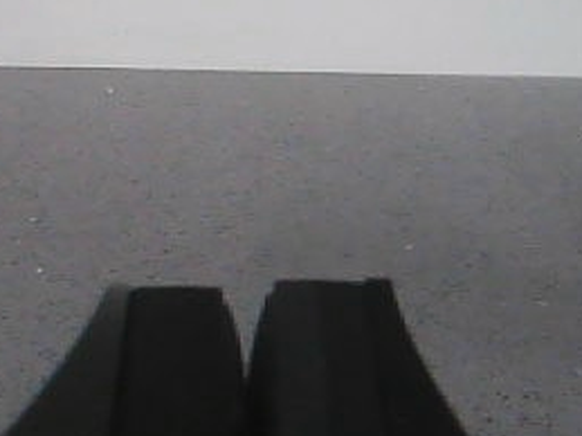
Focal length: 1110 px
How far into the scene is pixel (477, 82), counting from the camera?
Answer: Approx. 72.7 cm
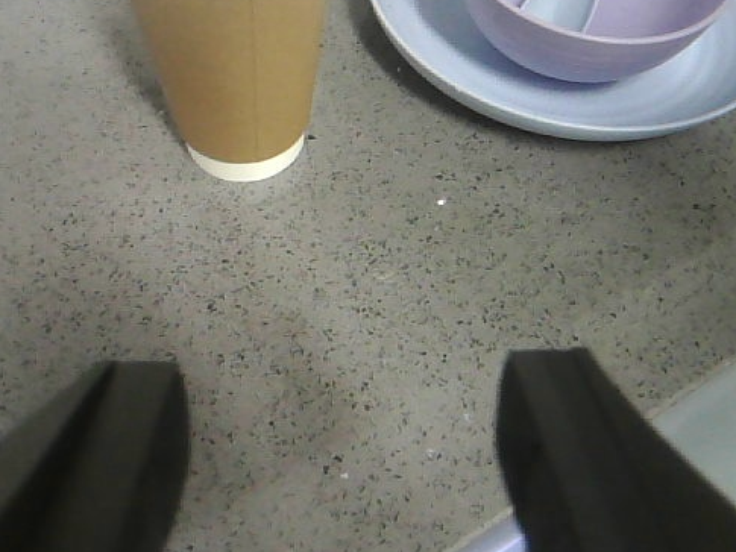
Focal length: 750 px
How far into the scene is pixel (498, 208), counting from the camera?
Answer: Approx. 35.0 cm
